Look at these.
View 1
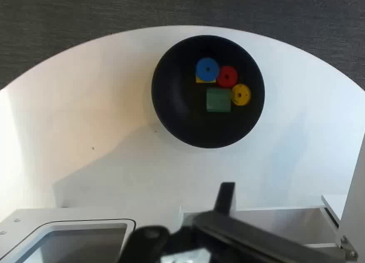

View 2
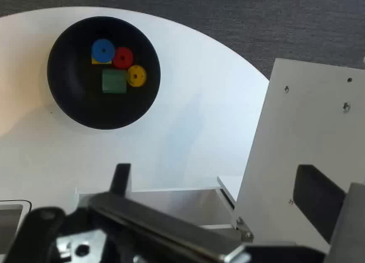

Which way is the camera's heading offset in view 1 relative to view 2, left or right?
Left.
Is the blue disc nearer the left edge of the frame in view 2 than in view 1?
Yes.
